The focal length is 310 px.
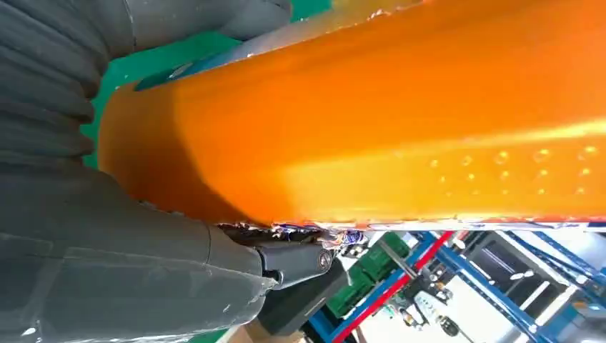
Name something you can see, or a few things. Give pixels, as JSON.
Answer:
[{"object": "bottle", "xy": [385, 114]}]

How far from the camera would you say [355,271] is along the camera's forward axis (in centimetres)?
243.0
